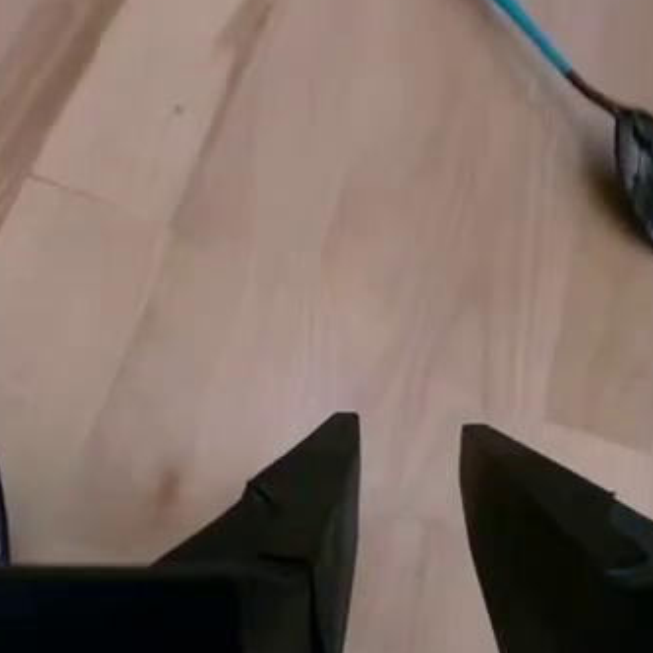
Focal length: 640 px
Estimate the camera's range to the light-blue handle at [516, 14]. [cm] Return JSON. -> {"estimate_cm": 26.4}
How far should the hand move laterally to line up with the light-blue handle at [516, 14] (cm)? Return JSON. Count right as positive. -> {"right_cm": 5.6}
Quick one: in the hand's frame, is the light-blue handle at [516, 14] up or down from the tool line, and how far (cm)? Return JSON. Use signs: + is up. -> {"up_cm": 8.4}
